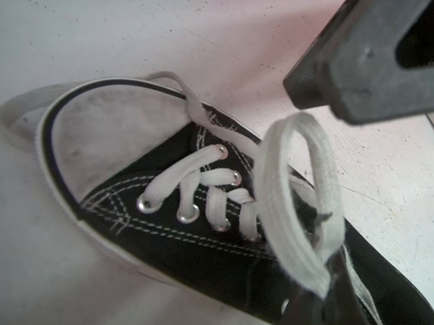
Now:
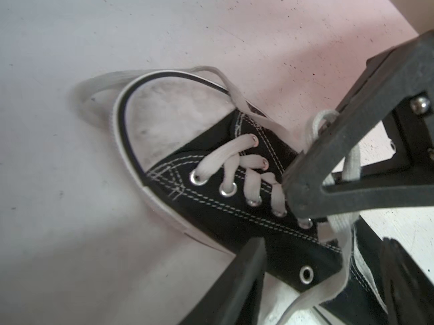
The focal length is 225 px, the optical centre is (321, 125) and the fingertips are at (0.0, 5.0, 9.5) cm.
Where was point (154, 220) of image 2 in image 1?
[99, 260]
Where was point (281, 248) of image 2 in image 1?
[257, 280]
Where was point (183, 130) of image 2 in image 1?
[128, 147]
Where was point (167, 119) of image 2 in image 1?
[107, 135]
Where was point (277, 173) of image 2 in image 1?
[252, 188]
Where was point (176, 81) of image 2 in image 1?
[122, 89]
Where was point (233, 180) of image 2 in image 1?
[193, 203]
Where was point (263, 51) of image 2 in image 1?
[237, 53]
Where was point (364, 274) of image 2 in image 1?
[362, 297]
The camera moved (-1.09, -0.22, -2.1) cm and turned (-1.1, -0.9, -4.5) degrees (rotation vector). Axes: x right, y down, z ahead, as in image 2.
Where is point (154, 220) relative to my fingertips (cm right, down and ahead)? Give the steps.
Match in image 1: (99, 260)
Lens distortion: small
With the camera's turn undone = (99, 260) rotated by (1.1, 0.9, 4.5) degrees = (99, 235)
Parallax in x = 99 - 154 = -55 px
Pixels from centre = 99 - 321 = -222 px
Depth = (focal length * move right - pixels from centre * move ahead) / parallax = (225 * (-1.09) - (-222) * (-2.1)) / (-55) = (-245.25 - 466.2) / (-55) = -711.45 / (-55) = 12.9 cm
Right of the camera: about -9.6 cm
Down from the camera: about 5.1 cm
From the fingertips = (right, down, depth) - fingertips = (-9.6, 5.1, 12.9) - (0.0, 5.0, 9.5) = (-9.6, 0.1, 3.4) cm
Is that point where the fingertips would close? no
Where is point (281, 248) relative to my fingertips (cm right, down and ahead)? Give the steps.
Match in image 1: (257, 280)
Lens distortion: small
With the camera's turn undone = (257, 280) rotated by (1.1, 0.9, 4.5) degrees = (250, 268)
Parallax in x = 250 - 281 = -31 px
Pixels from centre = 250 - 321 = -71 px
Depth = (focal length * move right - pixels from centre * move ahead) / parallax = (225 * (-1.09) - (-71) * (-2.1)) / (-31) = (-245.25 - 149.1) / (-31) = -394.35 / (-31) = 12.7 cm
Right of the camera: about -2.3 cm
Down from the camera: about 6.5 cm
From the fingertips = (right, down, depth) - fingertips = (-2.3, 6.5, 12.7) - (0.0, 5.0, 9.5) = (-2.3, 1.5, 3.2) cm
Is that point where the fingertips would close? no
